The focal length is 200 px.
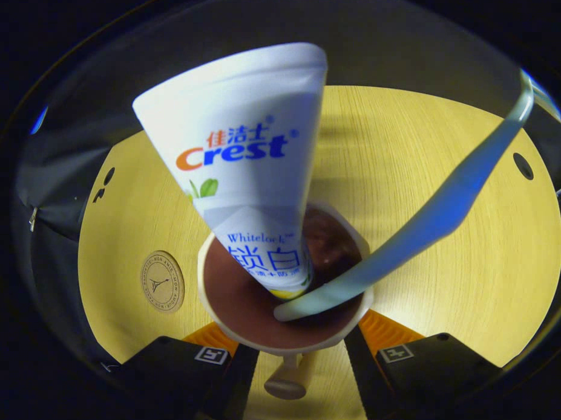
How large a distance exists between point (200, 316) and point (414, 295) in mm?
222

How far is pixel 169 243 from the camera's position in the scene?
0.22m

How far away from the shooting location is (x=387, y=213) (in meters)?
0.16

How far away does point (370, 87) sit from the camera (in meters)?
0.22

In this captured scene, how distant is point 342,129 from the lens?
0.684 feet

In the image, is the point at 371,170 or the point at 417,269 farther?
the point at 371,170

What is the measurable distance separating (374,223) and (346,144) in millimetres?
107

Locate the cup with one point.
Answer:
(282, 332)

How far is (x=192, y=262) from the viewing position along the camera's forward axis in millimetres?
197

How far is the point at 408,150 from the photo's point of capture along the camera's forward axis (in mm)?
176

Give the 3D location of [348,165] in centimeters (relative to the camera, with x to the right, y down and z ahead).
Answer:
(7.0, -5.3, 18.9)

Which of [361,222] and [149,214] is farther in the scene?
[149,214]

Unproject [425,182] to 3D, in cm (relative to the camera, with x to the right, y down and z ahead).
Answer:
(15.0, -3.5, 15.9)

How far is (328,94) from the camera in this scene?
0.24m

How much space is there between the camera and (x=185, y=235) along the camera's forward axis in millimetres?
213

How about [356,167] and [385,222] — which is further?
[356,167]

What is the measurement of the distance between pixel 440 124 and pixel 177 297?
43.0 cm

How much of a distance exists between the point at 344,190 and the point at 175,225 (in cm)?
20.7
